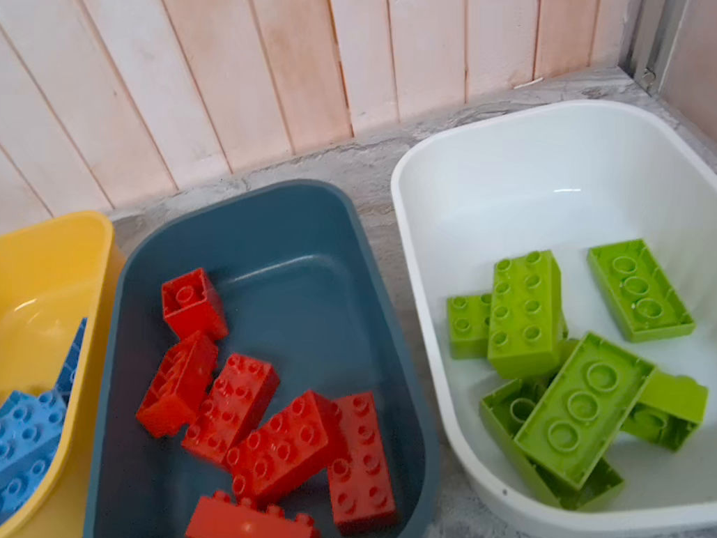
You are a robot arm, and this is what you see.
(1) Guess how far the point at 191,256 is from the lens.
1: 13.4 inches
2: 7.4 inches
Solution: 1
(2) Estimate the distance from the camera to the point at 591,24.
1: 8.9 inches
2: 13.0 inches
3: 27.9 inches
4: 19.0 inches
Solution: 4
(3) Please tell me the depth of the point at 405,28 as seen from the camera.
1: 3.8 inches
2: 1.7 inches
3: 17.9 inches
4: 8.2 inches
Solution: 3
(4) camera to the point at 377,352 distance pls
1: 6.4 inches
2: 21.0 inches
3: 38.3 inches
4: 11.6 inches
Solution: 4
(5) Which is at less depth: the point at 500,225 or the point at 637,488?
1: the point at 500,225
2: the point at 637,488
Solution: 2
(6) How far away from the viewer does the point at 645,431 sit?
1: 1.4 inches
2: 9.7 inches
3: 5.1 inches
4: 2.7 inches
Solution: 2
